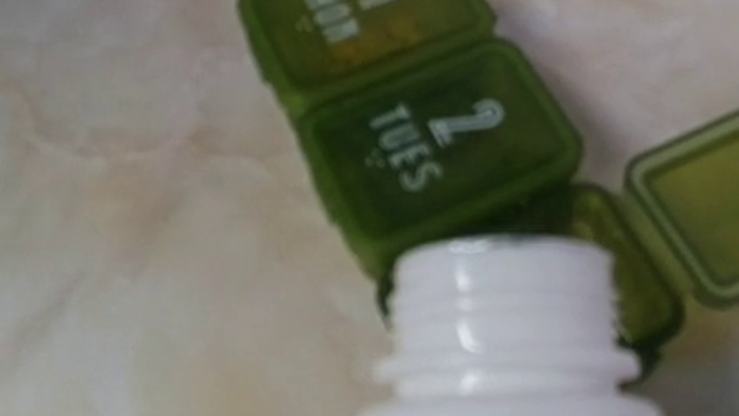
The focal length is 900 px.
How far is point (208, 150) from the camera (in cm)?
16.5
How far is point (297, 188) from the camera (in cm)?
16.0
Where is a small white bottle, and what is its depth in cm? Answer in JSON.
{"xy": [506, 369], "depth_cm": 8.4}
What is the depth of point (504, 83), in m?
0.145
